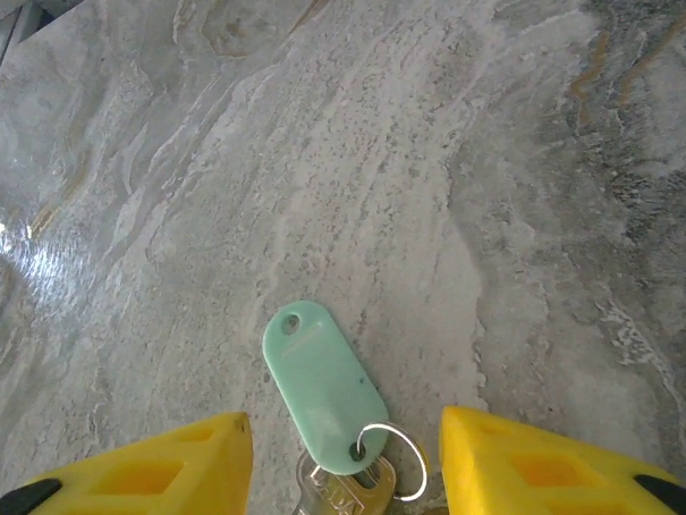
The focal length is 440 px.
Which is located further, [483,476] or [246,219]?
[246,219]

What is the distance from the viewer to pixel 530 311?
100 mm

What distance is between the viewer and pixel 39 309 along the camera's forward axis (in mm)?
185

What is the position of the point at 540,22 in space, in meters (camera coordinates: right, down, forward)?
(0.057, -0.069, 0.129)

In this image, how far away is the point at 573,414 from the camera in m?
0.09

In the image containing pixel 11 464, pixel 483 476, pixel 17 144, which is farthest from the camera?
pixel 17 144

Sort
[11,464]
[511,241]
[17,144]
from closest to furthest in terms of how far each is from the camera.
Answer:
1. [511,241]
2. [11,464]
3. [17,144]

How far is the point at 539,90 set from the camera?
0.396 ft

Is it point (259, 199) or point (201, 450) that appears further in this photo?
point (259, 199)

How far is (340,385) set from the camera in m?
0.11

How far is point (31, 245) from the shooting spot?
0.21 metres

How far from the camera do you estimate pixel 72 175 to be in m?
0.21

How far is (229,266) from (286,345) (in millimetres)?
39

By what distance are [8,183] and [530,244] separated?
27.0cm

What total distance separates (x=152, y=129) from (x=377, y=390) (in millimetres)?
158

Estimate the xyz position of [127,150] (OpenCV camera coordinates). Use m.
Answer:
(-0.098, -0.049, 0.201)

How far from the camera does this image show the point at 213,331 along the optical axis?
0.14 m

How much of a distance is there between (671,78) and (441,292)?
0.07 meters

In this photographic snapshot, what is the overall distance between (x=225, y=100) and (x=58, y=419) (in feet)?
0.45

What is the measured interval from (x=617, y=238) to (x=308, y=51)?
12.8 cm

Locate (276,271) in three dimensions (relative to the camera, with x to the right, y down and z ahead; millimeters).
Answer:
(-21, 4, 136)

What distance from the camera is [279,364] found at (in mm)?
120
